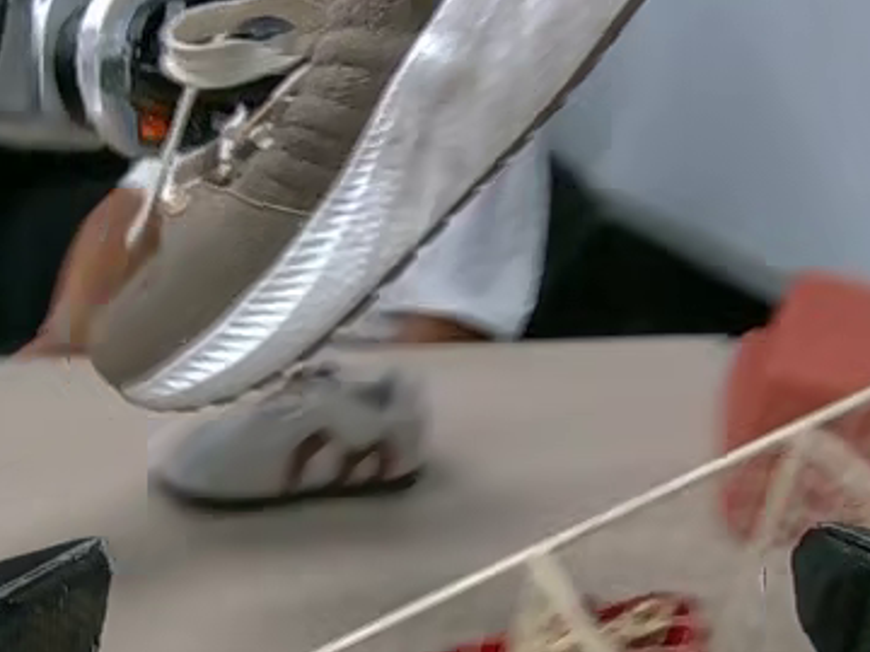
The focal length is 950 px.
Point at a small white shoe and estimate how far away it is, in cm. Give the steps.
Position in the image: (334, 435)
Edges: (165, 450), (426, 421)
Apparent size = sqrt((426 - 165)^2 + (450 - 421)^2) = 263 px
Actual size ≈ 13.7 cm
Depth = focal length * actual size / apparent size = 950 * 13.7 / 263 = 49.5 cm
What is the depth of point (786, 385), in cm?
47.2
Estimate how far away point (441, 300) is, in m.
0.891
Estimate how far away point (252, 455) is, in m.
0.483
